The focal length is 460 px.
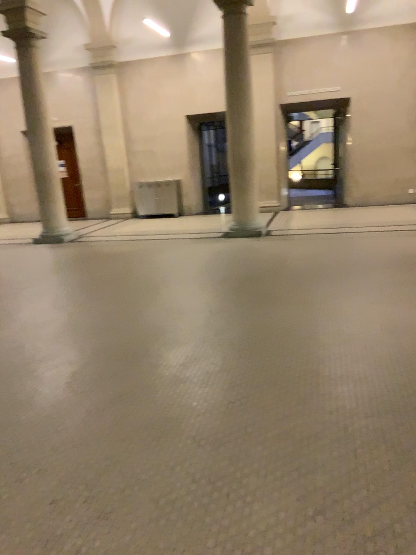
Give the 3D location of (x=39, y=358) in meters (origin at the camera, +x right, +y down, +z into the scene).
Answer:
(-1.41, 0.73, 3.90)

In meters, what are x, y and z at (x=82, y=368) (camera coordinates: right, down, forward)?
(-0.98, 0.76, 3.64)

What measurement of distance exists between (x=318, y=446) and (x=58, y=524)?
134 centimetres

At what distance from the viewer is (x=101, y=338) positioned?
4.24 m

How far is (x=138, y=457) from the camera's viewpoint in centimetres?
249

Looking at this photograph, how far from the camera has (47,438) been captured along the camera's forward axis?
2736 mm

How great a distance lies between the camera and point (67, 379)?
11.4ft

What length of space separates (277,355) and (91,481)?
176 centimetres

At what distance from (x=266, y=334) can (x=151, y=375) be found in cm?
114

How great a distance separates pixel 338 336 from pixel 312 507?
6.60ft

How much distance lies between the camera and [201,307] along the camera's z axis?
16.0 feet

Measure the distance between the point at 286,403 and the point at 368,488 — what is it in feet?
2.72

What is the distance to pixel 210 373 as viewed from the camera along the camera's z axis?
3.41 metres

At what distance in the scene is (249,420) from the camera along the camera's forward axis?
2.76 metres

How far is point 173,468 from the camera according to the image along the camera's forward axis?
7.82 ft

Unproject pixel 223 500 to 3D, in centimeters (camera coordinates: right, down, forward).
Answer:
(7, 105, 213)

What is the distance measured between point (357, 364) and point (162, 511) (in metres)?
1.87

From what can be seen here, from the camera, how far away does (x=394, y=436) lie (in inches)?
99.4
